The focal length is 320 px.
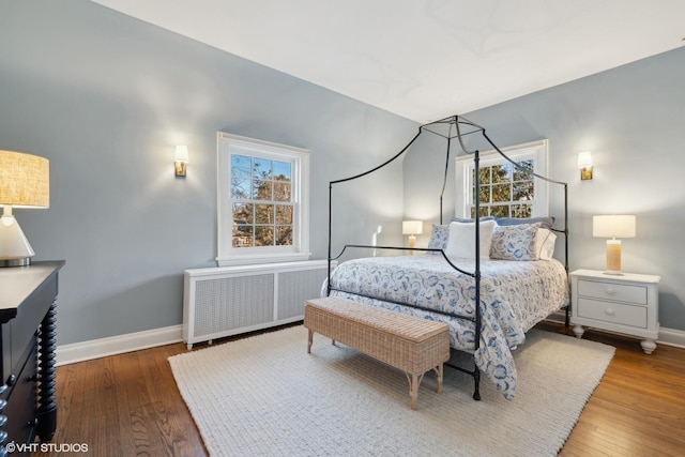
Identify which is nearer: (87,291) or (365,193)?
(87,291)

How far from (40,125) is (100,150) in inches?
14.3

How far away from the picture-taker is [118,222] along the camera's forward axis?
2.60 meters

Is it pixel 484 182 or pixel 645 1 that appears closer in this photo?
pixel 645 1

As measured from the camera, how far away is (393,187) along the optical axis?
4.91 metres

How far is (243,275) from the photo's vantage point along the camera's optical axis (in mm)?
3016

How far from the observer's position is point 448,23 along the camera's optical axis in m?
2.38

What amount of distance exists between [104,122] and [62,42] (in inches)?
21.7

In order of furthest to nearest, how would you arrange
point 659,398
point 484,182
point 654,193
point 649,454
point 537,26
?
point 484,182 > point 654,193 > point 537,26 > point 659,398 > point 649,454

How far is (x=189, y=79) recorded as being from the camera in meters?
2.74

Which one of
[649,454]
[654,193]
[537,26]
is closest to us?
[649,454]

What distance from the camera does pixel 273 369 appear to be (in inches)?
91.4

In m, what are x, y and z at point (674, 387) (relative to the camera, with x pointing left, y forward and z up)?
(-2.18, 2.08, -1.05)

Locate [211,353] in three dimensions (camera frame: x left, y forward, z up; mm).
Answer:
(1085, 2621, -1037)

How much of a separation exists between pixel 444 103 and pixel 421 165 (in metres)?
1.05

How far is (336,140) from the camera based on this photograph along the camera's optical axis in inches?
160

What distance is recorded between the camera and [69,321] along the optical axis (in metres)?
2.42

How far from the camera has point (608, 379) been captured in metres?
2.20

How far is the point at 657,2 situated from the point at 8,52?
4.42m

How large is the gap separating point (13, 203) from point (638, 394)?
3.65 m

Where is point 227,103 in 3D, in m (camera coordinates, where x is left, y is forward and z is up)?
(1.10, 3.02, 1.19)

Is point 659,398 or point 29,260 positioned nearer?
point 29,260

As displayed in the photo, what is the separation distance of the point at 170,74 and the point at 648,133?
4.31 m
